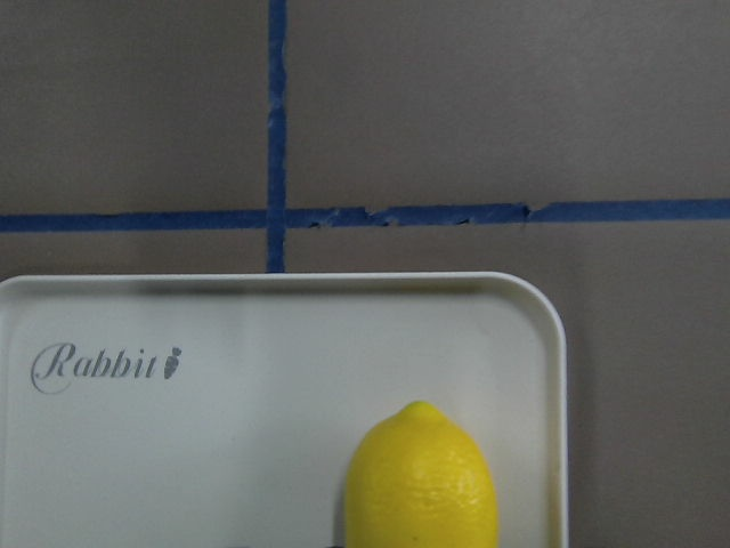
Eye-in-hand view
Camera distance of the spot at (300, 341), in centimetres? Looks like 26.7 cm.
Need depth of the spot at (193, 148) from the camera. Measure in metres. About 0.284 m.
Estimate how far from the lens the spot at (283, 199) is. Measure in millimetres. Approximately 275 mm.
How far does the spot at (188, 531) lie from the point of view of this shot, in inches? 10.5 in.
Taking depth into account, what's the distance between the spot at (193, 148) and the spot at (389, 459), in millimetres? About 189 mm, straight-line.
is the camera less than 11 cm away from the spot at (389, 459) No.
